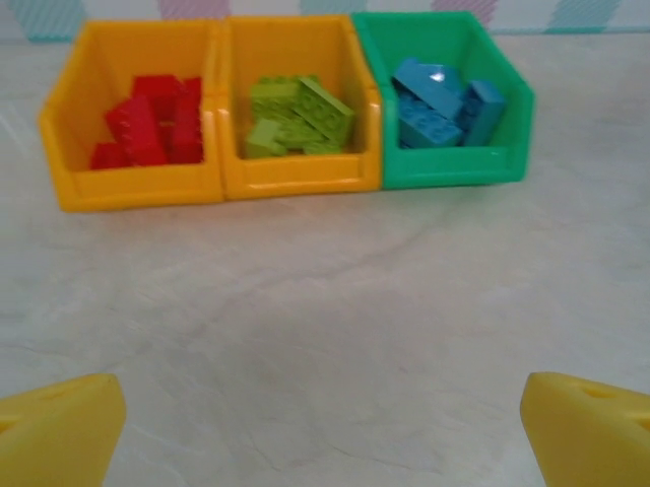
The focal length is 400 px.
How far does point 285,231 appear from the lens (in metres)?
0.32

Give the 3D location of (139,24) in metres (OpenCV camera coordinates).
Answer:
(-0.161, -0.198, 0.354)

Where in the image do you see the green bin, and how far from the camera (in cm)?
(447,167), 31.4 cm

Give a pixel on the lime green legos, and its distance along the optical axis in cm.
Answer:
(295,118), 37.8 cm

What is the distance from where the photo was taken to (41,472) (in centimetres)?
6.8

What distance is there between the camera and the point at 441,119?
33.4cm

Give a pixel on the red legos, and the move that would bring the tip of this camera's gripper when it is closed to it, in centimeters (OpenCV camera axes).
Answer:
[152,126], offset (-12.8, -12.6, 21.1)

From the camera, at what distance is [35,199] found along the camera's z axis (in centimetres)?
33.2

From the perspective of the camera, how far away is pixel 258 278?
0.29 metres

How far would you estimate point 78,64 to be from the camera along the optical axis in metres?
0.32

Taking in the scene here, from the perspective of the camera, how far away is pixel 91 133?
32.6 cm

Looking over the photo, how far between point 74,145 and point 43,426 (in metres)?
0.29

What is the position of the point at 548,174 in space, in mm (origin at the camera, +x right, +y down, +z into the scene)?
(213, -66, 367)

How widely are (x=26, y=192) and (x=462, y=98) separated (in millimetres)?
382

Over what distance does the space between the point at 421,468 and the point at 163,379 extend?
163 mm

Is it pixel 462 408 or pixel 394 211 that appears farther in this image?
pixel 394 211

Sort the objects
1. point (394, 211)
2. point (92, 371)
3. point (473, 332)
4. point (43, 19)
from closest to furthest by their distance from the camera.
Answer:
point (92, 371)
point (473, 332)
point (394, 211)
point (43, 19)

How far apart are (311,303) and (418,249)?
0.10 meters

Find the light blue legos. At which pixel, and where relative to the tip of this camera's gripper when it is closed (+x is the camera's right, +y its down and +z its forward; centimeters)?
(437,101), offset (10.0, -15.7, 24.5)

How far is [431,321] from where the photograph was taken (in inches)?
10.87

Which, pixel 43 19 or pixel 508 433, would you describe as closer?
pixel 508 433
